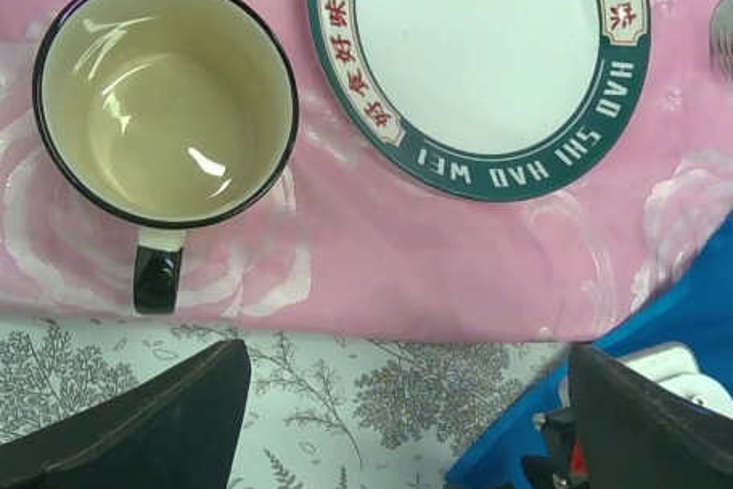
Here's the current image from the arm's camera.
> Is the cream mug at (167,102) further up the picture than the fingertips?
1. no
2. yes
2. yes
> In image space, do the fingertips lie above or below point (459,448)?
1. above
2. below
1. above
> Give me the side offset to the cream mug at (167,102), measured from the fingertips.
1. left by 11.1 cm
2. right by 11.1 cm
1. left by 11.1 cm
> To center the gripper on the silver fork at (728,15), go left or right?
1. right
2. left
1. right
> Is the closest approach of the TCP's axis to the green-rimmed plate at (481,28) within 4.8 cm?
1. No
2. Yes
1. No
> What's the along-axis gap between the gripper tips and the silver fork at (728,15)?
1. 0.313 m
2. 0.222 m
1. 0.313 m
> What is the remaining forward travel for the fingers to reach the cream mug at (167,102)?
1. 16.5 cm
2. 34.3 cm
1. 16.5 cm
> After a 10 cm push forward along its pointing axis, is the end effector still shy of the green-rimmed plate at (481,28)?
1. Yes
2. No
1. Yes
